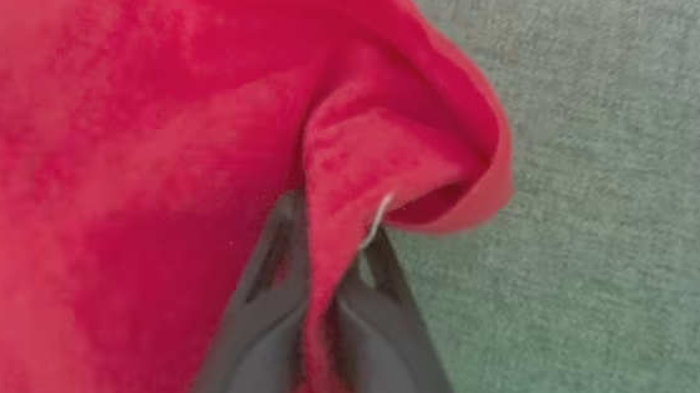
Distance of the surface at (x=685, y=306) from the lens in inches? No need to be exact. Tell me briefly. 4 inches or so.
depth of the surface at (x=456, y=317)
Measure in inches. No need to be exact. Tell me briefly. The camera is 4 inches from the surface at (x=456, y=317).
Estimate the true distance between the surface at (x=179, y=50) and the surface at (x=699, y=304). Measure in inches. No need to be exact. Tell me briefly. Approximately 4 inches.
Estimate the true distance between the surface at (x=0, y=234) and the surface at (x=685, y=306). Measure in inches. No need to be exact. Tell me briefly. They're about 4 inches apart.
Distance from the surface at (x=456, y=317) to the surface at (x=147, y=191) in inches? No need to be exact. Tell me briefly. Looks like 2 inches.
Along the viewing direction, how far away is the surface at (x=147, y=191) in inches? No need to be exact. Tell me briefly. The surface at (x=147, y=191) sits about 4 inches away.
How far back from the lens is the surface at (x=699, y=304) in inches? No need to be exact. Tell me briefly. The camera is 4 inches from the surface at (x=699, y=304).
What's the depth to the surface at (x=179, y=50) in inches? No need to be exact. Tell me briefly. That's 4 inches.
